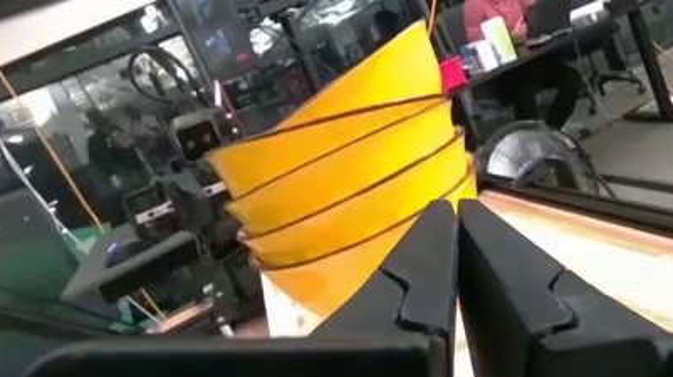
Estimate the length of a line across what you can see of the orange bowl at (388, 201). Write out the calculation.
True size ≈ 10.2 cm
Opposite edges: (259, 259), (466, 156)
Apparent size = √((466 - 259)² + (259 - 156)²) = 231 px
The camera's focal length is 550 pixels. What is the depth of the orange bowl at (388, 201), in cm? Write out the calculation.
Distance from the camera = focal length × true size / apparent size = 550 × 10.2 / 231 = 24.3 cm
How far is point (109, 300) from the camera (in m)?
1.080
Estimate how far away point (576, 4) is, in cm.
324.7
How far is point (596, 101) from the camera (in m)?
4.092
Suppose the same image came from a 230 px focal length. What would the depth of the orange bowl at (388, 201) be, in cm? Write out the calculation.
Distance from the camera = focal length × true size / apparent size = 230 × 10.2 / 231 = 10.2 cm
